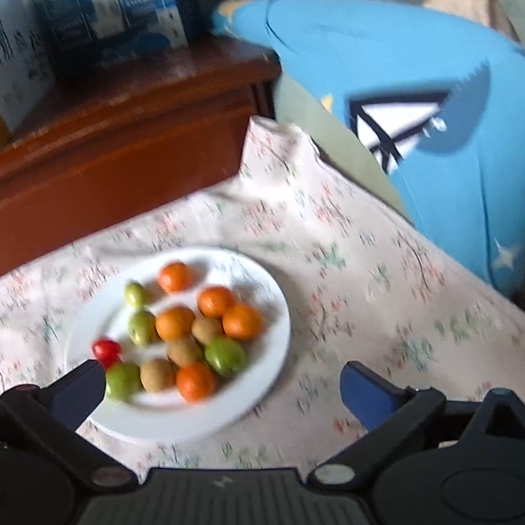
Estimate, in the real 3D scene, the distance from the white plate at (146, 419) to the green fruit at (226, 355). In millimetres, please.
roughly 81 millimetres
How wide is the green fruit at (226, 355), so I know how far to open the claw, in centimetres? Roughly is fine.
roughly 3 centimetres
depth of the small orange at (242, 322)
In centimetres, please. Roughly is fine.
roughly 30 centimetres
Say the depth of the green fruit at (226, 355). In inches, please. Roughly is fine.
roughly 11 inches
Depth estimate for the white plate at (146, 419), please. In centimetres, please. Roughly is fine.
roughly 28 centimetres
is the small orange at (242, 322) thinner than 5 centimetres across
yes
